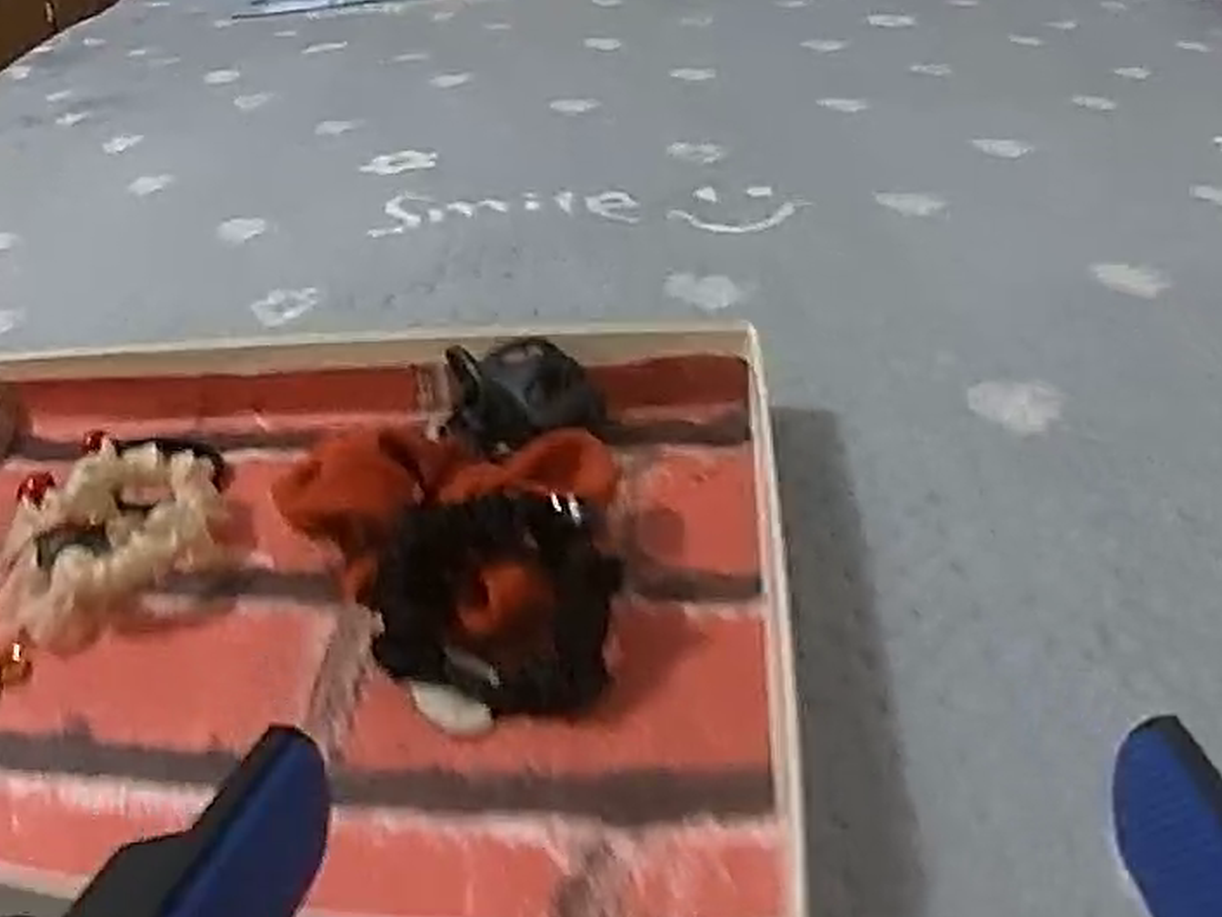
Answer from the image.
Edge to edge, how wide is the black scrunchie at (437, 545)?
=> roughly 0.064m
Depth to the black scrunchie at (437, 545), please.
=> roughly 0.273m
